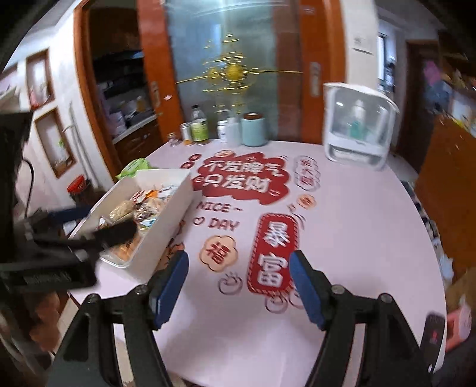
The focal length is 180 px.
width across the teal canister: 103 millimeters
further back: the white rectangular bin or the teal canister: The teal canister
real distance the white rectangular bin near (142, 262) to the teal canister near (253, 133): 629 millimeters
